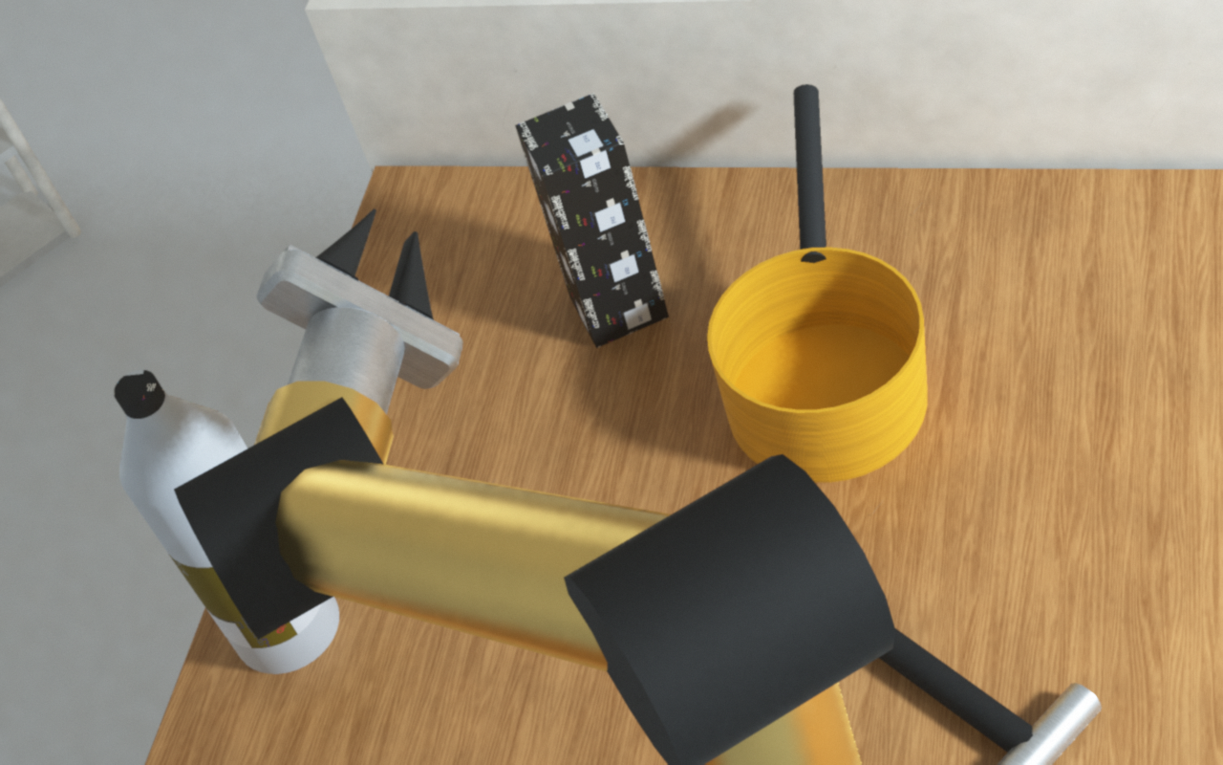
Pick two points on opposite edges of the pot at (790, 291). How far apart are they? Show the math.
Actual span ≈ 14.6 cm
Edge pixels: (712, 314), (887, 264)
Apparent span = √((887 - 712)² + (314 - 264)²) = 182 px
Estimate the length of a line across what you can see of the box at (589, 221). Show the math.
Actual span ≈ 7.8 cm
Edge pixels: (549, 234), (640, 206)
Apparent span = √((640 - 549)² + (234 - 206)²) = 95 px
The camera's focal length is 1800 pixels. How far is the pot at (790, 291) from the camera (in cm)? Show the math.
Depth = focal length · actual span / apparent span = 1800 · 14.6 / 182 = 144.4 cm
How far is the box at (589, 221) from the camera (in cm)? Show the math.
Depth = focal length · actual span / apparent span = 1800 · 7.8 / 95 = 147.8 cm
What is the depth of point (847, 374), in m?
1.49
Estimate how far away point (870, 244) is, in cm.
158.3
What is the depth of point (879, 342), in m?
1.51
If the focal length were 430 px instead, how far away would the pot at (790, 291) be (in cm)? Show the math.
Depth = focal length · actual span / apparent span = 430 · 14.6 / 182 = 34.5 cm
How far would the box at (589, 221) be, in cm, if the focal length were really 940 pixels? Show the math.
Depth = focal length · actual span / apparent span = 940 · 7.8 / 95 = 77.2 cm
